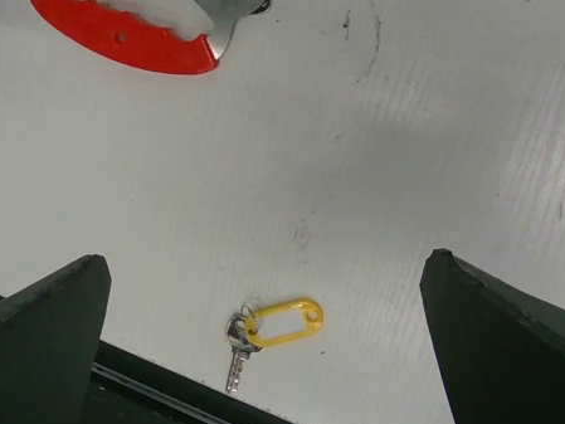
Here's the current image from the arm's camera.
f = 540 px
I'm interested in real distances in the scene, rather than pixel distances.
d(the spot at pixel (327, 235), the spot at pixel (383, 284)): 4.0 centimetres
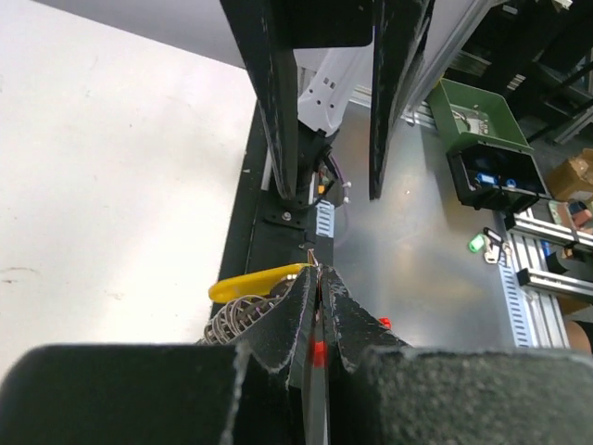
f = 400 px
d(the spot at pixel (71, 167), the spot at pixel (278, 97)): 52.3 centimetres
